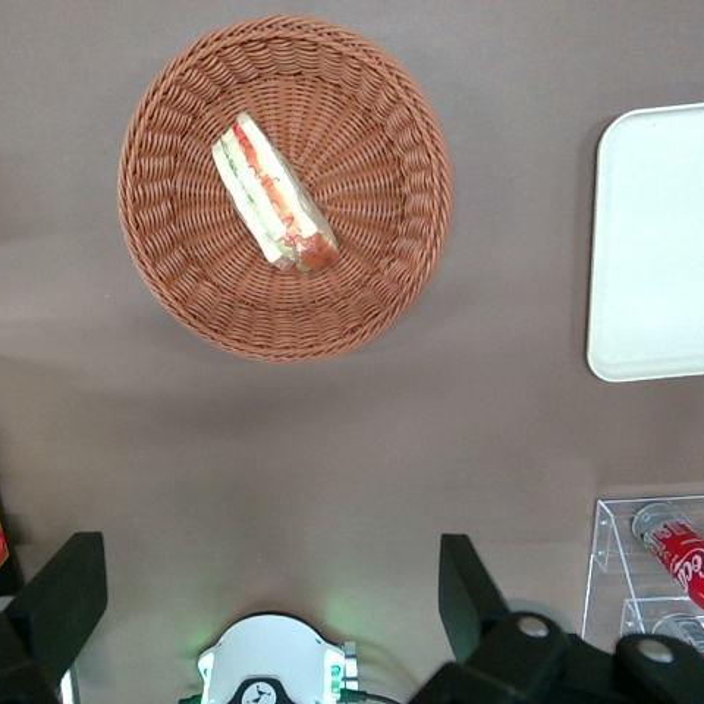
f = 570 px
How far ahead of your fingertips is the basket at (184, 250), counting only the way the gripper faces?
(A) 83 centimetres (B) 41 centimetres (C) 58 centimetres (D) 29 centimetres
(B)
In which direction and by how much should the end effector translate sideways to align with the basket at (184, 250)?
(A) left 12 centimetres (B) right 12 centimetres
(A)
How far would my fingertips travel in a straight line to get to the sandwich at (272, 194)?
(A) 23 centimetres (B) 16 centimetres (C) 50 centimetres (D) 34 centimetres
(D)
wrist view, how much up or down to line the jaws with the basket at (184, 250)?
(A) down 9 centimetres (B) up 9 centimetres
(B)
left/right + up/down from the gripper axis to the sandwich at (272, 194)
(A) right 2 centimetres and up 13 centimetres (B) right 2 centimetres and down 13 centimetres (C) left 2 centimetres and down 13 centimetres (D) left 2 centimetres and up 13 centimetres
(D)
